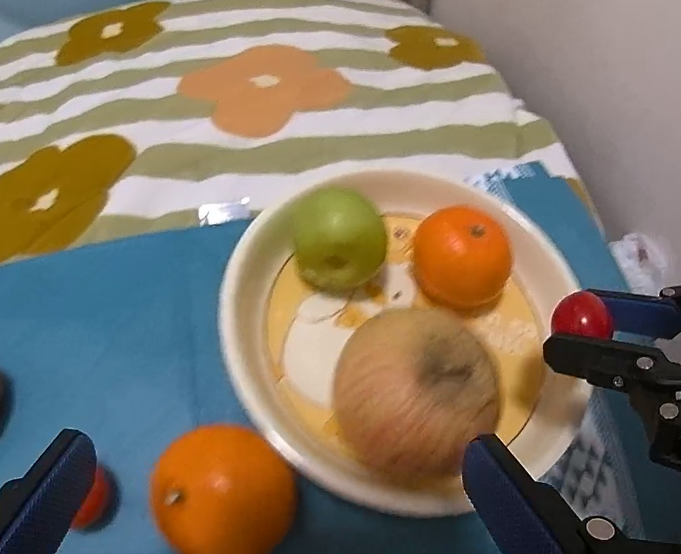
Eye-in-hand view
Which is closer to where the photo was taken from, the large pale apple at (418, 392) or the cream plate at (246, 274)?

The large pale apple

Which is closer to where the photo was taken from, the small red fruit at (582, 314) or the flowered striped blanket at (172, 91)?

The small red fruit

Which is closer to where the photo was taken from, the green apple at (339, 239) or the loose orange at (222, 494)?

The loose orange

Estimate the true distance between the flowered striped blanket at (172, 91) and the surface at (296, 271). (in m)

Around 0.577 meters

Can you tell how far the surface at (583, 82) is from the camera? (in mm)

Around 747 millimeters

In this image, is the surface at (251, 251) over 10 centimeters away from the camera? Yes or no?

Yes

